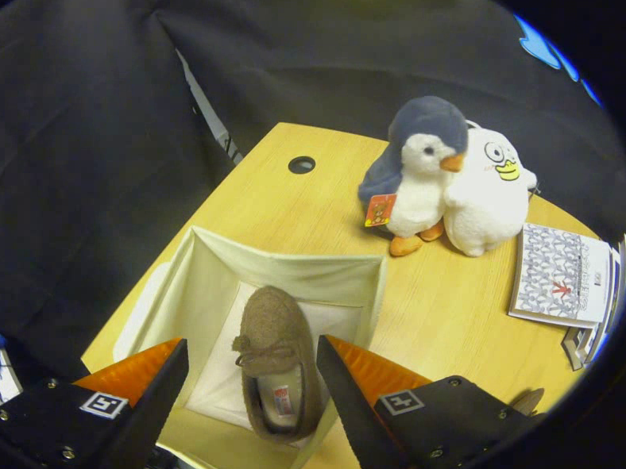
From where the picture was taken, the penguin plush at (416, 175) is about 29 centimeters away.
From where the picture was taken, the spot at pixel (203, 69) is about 61 centimeters away.
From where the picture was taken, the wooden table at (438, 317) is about 33 centimeters away.
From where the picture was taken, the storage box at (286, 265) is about 24 centimeters away.
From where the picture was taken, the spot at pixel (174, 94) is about 64 centimeters away.
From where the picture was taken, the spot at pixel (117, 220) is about 69 centimeters away.
